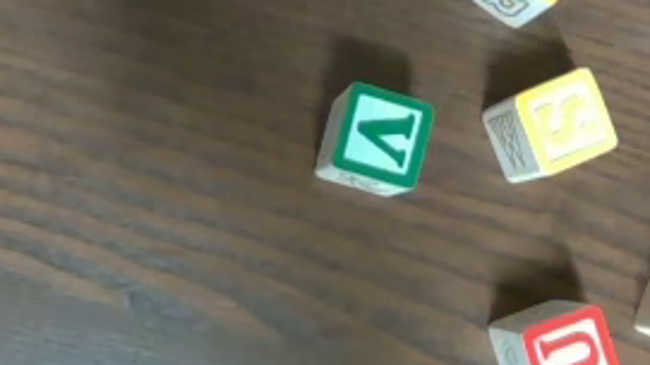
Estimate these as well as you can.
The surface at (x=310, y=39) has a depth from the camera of 0.301 metres.
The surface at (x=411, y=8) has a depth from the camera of 0.309 metres.
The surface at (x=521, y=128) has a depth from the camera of 0.284 metres.
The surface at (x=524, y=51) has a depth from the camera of 0.316 metres.
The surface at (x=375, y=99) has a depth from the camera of 0.271 metres.
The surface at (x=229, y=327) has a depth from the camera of 0.284 metres.
